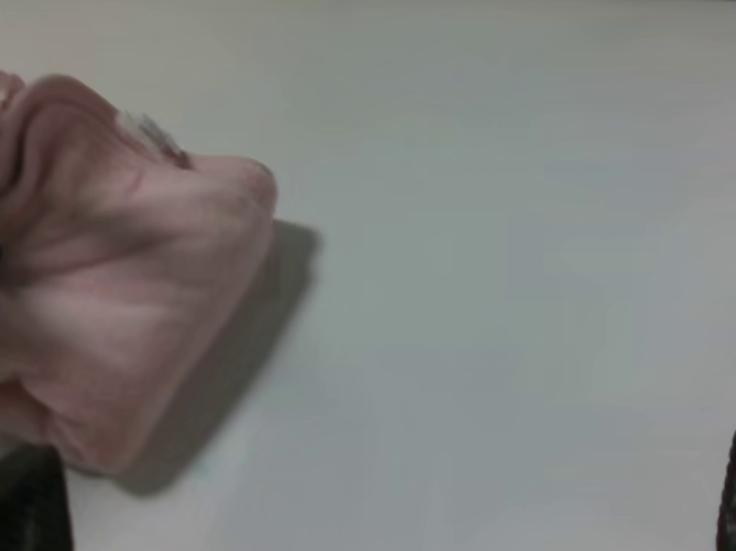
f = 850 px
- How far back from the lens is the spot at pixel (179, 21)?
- Roughly 64.8 cm
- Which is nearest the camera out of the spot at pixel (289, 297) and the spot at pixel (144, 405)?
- The spot at pixel (144, 405)
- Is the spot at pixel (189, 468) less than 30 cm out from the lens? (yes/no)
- No
